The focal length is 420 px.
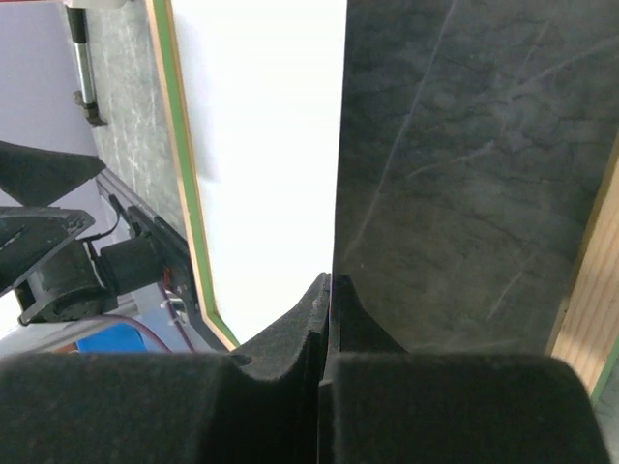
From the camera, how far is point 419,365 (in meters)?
0.03

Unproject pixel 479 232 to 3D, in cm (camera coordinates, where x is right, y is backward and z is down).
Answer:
(6.9, -16.4, 0.0)

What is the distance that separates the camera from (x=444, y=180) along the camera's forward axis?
0.559ft

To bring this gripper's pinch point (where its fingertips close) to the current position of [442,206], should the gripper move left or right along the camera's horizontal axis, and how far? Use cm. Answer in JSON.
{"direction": "right", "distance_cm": 4.8}

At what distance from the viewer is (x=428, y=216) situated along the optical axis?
0.18m

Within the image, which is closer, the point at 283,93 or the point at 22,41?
the point at 283,93

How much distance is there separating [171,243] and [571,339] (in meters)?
0.46

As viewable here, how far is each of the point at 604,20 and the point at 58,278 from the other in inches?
19.67

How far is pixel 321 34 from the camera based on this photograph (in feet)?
0.66

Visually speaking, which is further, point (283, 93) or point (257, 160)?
point (257, 160)

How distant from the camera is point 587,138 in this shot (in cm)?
12.1

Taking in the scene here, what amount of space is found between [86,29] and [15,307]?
33.0cm

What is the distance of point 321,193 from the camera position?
0.788 ft

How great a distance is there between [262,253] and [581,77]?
0.788ft

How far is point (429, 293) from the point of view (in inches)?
7.75

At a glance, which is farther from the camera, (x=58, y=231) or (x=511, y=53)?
(x=58, y=231)

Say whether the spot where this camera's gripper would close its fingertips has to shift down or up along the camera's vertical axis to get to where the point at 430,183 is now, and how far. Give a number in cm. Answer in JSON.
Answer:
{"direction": "up", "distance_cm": 3.9}

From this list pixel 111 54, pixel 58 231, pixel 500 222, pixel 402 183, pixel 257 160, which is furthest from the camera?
pixel 111 54

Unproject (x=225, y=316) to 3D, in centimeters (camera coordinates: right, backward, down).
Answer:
(-8.0, -41.5, 8.2)

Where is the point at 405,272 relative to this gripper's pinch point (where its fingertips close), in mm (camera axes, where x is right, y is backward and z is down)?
(39, -58, 2)

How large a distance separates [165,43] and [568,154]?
28.7cm

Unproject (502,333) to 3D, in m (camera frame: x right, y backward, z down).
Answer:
(0.081, -0.170, 0.043)

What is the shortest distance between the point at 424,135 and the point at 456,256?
0.05m

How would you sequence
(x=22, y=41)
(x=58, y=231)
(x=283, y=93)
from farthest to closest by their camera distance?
(x=22, y=41) > (x=58, y=231) > (x=283, y=93)

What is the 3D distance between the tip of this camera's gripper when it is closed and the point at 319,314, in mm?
47

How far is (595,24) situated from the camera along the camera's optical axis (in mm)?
111

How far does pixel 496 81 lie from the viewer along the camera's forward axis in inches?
5.49
